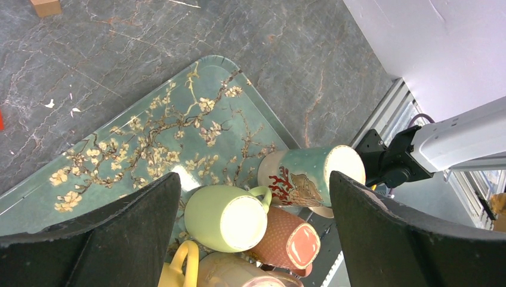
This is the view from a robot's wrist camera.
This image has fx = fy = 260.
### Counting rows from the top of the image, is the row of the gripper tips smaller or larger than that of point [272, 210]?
smaller

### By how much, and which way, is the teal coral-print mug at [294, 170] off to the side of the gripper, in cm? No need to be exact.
5 cm to the right

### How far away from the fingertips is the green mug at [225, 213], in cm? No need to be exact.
14 cm

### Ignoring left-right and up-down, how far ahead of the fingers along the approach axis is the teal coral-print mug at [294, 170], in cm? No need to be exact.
11 cm

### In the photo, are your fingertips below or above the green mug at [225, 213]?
above

